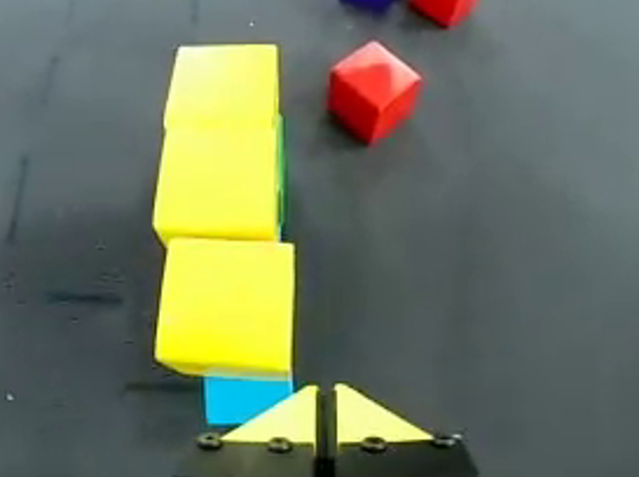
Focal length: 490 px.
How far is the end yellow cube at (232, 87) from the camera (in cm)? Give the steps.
Real span ≈ 3.2 cm
Edge pixels: (169, 87), (277, 87)
Apparent span = 277 - 169 = 108 px
Distance from the camera = focal length · real span / apparent span = 490 · 3.2 / 108 = 14.5 cm
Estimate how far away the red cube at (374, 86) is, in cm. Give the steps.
Real span ≈ 4.1 cm
Edge pixels: (339, 122), (401, 60)
Apparent span = √((401 - 339)² + (122 - 60)²) = 88 px
Distance from the camera = focal length · real span / apparent span = 490 · 4.1 / 88 = 22.8 cm
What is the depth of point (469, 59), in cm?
26.5
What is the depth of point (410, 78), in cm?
21.8
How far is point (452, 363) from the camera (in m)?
0.193
